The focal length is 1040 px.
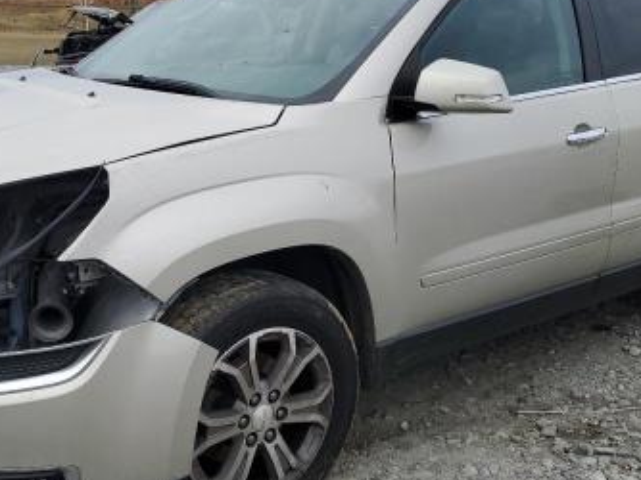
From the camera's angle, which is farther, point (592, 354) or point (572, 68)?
point (592, 354)

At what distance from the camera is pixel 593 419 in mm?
4069

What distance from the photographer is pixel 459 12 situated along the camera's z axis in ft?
12.0

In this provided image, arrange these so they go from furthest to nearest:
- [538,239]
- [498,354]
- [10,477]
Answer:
[498,354] > [538,239] > [10,477]

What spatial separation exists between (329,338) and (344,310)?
0.26 metres

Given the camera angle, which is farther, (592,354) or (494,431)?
(592,354)

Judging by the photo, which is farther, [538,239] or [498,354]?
[498,354]

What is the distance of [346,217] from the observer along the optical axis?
3.20m

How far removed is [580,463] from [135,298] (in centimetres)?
179

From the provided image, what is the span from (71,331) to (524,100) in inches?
73.6

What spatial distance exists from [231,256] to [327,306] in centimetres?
39

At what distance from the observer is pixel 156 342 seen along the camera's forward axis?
2.77 meters

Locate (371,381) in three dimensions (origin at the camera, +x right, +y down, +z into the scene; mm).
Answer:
(171, 474, 3494)

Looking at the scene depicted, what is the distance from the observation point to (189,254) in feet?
9.27

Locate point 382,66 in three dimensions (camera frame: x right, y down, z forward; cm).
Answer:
(20, -57, 340)

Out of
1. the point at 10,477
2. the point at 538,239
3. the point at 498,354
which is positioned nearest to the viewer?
the point at 10,477

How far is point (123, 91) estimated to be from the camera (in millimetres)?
3502

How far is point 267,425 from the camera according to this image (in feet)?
10.3

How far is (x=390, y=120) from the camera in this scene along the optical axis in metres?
3.36

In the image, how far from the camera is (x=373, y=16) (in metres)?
3.61

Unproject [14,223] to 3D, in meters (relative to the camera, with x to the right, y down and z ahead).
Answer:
(-0.85, -0.05, 2.90)

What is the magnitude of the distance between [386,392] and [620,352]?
122 centimetres

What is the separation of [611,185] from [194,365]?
6.61 feet
